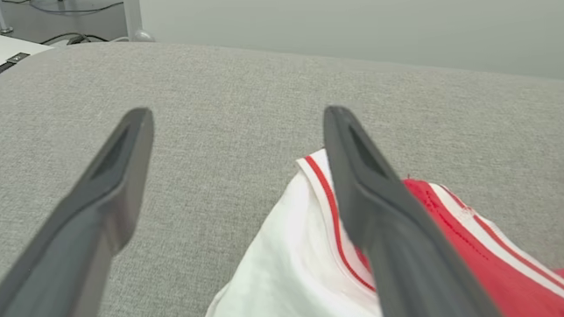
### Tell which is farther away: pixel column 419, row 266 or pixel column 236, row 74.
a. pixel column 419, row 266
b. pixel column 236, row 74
b

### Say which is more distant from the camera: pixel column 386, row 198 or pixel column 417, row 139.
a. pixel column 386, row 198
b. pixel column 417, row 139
b

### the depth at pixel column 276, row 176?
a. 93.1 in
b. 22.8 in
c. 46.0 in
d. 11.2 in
d

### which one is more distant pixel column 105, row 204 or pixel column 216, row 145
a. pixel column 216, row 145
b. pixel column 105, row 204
a

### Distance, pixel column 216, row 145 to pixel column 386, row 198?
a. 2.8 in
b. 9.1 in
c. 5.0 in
b

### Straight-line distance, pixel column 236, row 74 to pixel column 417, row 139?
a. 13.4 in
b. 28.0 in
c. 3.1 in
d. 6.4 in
d

